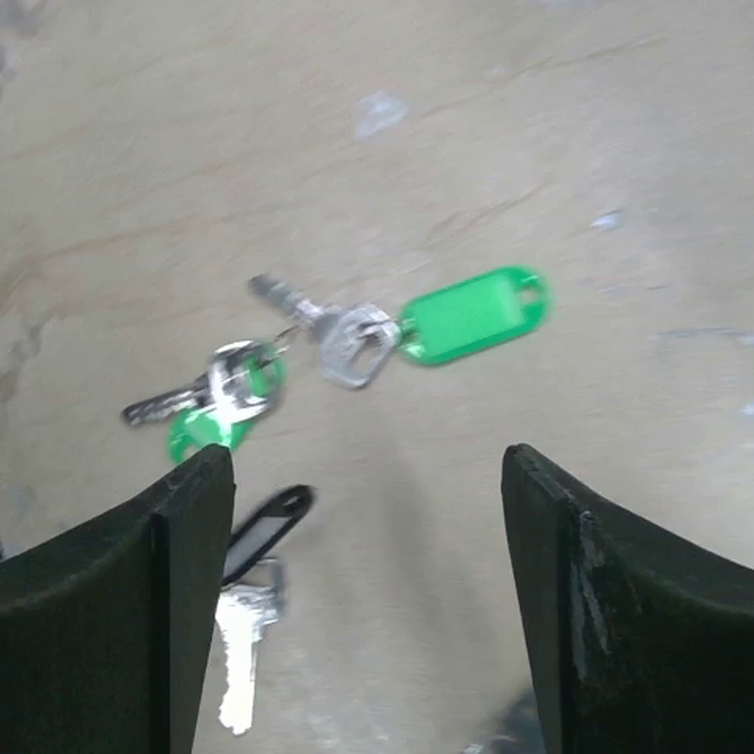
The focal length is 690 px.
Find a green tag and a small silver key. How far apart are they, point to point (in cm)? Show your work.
Green tag: at (481, 313), depth ≈ 21.1 cm
Small silver key: at (351, 329), depth ≈ 21.8 cm
Difference across the image ≈ 4.1 cm
Depth difference = 21.8 - 21.1 = 0.7 cm
Total distance = √(difference across the image² + depth difference²) = √(4.1² + 0.7²) = 4.2 cm
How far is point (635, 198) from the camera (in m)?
0.21
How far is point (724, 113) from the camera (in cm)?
21.4
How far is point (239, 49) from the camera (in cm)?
24.4
